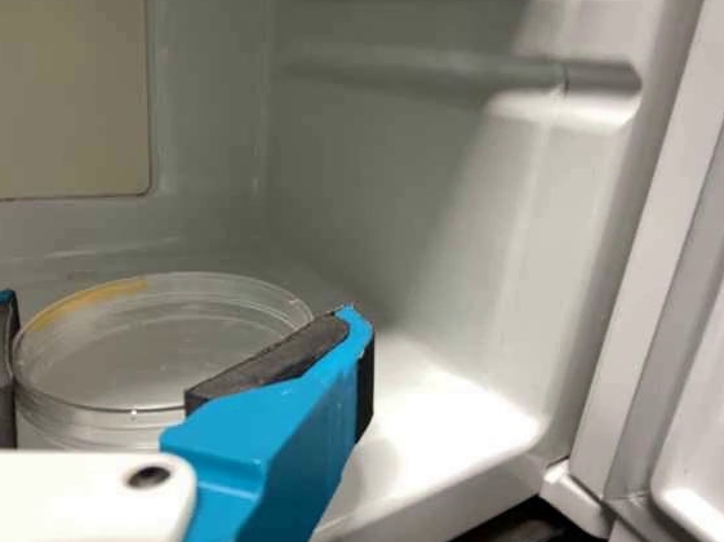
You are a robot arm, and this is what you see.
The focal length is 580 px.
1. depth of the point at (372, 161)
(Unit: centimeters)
Approximately 31.7 centimeters.
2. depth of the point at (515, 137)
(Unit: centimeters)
Approximately 22.9 centimeters.
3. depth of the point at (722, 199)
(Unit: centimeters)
Approximately 17.4 centimeters.
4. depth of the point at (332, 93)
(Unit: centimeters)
Approximately 34.5 centimeters.
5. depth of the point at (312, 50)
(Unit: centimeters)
Approximately 35.8 centimeters.
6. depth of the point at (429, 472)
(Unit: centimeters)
Approximately 21.3 centimeters.
